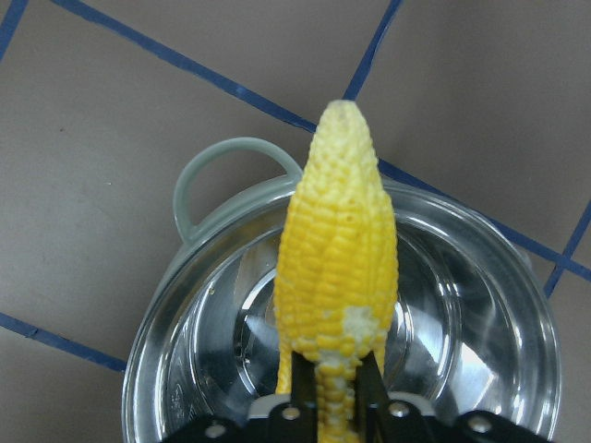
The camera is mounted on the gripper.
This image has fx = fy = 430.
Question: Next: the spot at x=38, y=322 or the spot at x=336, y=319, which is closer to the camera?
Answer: The spot at x=336, y=319

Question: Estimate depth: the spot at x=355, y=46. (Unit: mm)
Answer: 341 millimetres

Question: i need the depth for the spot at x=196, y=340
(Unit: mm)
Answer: 298 millimetres

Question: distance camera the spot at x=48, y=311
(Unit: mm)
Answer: 333 millimetres

